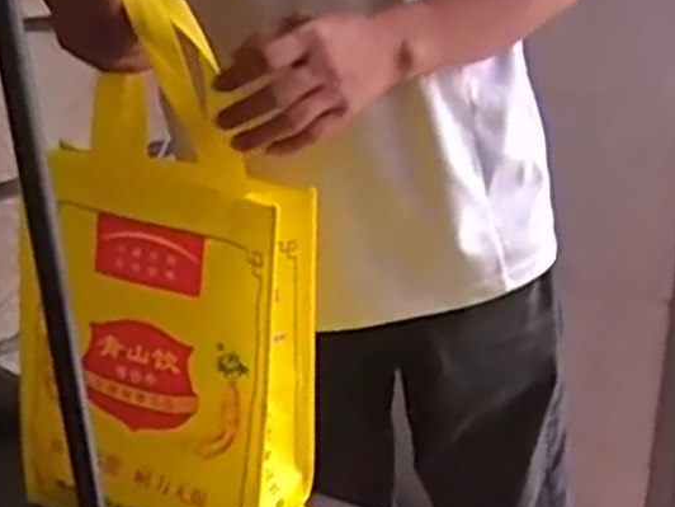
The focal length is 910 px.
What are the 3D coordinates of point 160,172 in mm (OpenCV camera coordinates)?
(-153, -70, 800)

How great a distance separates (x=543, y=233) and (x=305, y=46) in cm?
39.0

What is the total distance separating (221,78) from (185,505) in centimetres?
36.7

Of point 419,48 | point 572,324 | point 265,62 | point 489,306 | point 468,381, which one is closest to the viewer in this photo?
point 265,62

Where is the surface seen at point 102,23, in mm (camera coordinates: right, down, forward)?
(-186, -182, 738)

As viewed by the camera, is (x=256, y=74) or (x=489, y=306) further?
(x=489, y=306)

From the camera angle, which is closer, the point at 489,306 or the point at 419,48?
the point at 419,48

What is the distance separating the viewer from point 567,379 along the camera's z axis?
1557 mm

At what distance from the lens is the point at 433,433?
42.25 inches

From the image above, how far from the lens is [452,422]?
1054 mm

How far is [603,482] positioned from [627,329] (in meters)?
0.340

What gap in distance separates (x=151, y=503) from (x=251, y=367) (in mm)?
174

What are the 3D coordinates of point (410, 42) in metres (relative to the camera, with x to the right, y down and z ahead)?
(0.064, -0.184, 0.798)

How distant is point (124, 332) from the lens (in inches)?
32.11

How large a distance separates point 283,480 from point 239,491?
66 mm

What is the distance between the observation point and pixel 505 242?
37.10 inches

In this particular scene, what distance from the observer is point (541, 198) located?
978mm

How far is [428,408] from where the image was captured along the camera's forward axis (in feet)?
3.450

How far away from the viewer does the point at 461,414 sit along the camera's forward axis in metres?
1.043

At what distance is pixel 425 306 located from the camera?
945 millimetres

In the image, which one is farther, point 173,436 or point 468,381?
point 468,381

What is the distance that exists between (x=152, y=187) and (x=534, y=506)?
60.4 cm

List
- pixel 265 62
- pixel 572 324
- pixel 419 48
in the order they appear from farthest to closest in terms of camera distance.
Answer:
1. pixel 572 324
2. pixel 419 48
3. pixel 265 62
